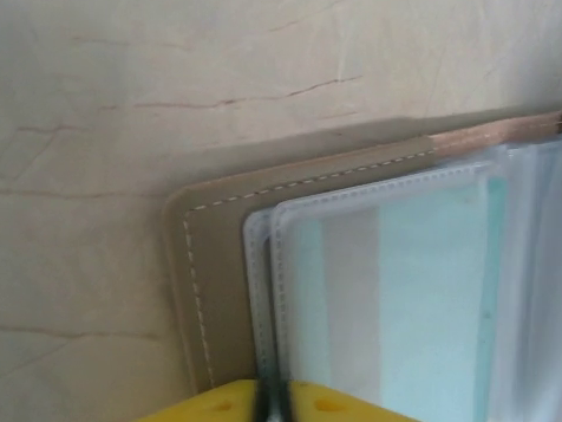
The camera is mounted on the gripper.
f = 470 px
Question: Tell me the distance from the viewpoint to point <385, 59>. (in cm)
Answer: about 9.5 cm

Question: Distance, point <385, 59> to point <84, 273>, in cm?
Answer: about 7.1 cm

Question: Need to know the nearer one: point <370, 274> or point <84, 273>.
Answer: point <84, 273>

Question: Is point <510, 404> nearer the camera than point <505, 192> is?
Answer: no

